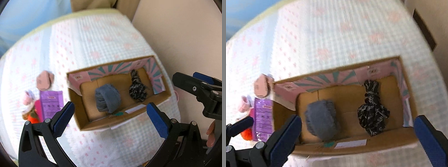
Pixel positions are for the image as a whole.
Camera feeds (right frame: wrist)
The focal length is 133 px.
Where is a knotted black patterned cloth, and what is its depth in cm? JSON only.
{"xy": [372, 114], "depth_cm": 27.7}
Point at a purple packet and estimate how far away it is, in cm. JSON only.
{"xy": [262, 118], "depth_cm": 32.7}
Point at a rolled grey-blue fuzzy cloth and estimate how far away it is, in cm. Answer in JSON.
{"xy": [322, 122], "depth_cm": 26.5}
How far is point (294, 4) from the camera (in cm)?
51.1
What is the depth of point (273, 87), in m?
0.275
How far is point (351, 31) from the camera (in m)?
0.397
